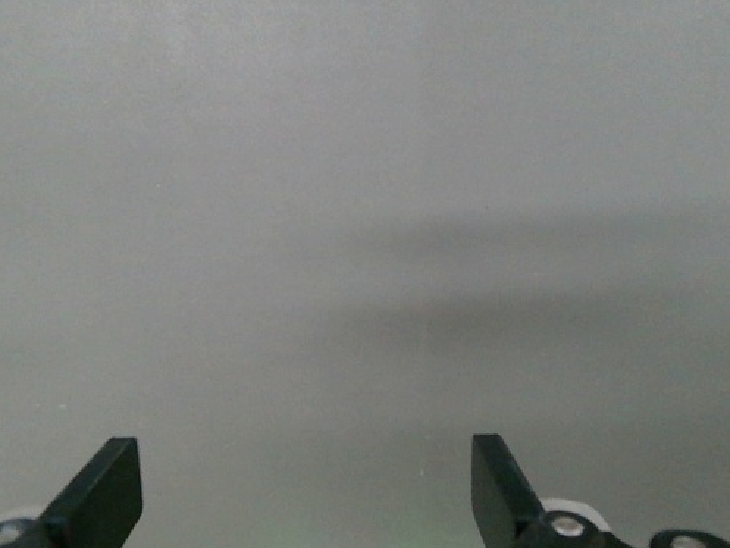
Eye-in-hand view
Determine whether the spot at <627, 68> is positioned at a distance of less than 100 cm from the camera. Yes
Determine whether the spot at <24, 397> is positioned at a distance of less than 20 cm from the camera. No
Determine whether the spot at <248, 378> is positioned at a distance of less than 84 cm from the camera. Yes
